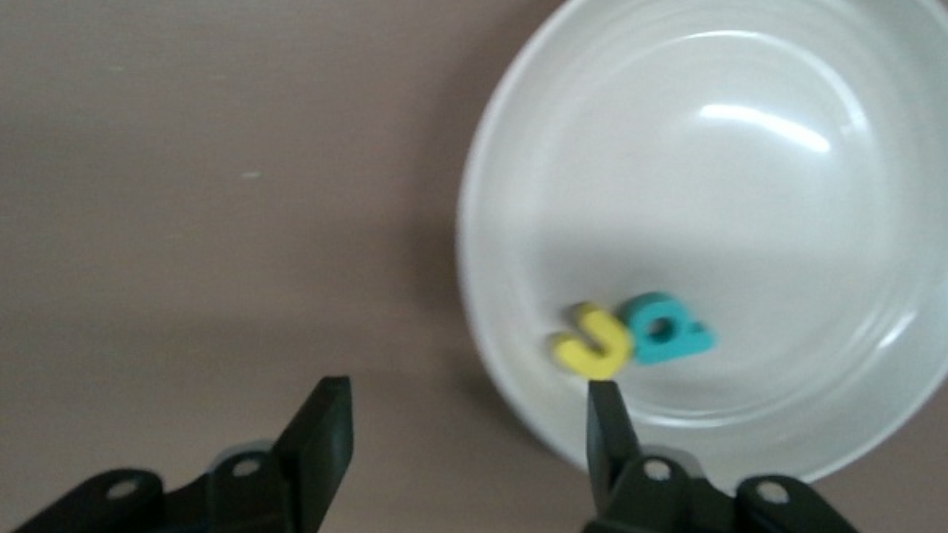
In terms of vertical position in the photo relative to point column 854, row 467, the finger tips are further up.
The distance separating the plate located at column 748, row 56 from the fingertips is 154 mm.
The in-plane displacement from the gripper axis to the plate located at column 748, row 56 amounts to 96 mm to the right and 99 mm up.
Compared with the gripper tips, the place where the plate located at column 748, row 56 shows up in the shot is higher.
